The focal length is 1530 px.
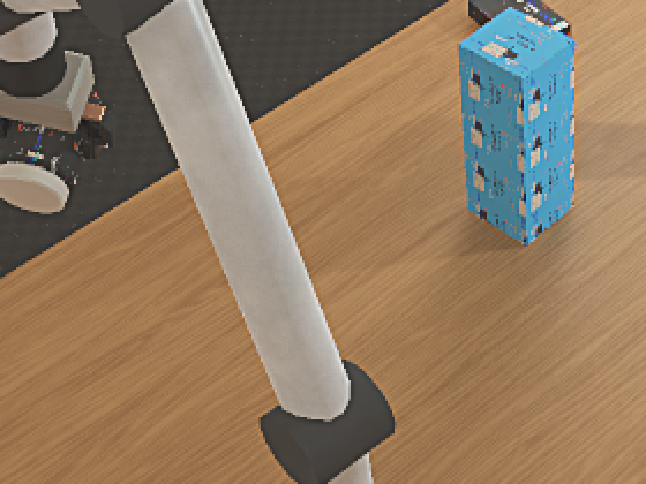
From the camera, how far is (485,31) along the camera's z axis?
52.83 inches

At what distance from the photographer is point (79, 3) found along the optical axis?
95.3 cm

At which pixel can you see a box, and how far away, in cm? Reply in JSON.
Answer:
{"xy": [517, 123], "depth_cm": 133.5}

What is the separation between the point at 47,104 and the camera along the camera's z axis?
46.52 inches

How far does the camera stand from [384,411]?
110.1 cm

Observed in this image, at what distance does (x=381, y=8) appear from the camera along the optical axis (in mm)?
2961

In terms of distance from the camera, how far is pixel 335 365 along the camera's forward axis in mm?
1078

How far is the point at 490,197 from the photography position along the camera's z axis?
4.716 feet
